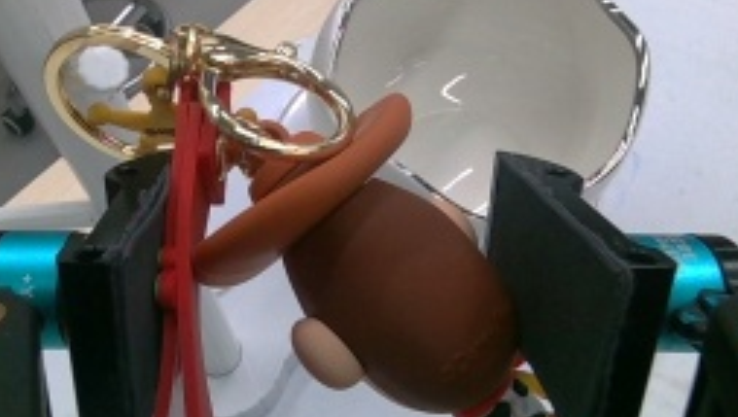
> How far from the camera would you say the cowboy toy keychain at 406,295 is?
Roughly 9.0 centimetres from the viewpoint.
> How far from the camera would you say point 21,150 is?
Roughly 117.1 centimetres from the viewpoint.
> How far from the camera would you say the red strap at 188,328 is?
Roughly 8.3 centimetres from the viewpoint.
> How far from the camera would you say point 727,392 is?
Roughly 7.0 centimetres from the viewpoint.
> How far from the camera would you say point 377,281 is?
Roughly 9.1 centimetres from the viewpoint.
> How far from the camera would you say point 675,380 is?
Roughly 28.3 centimetres from the viewpoint.
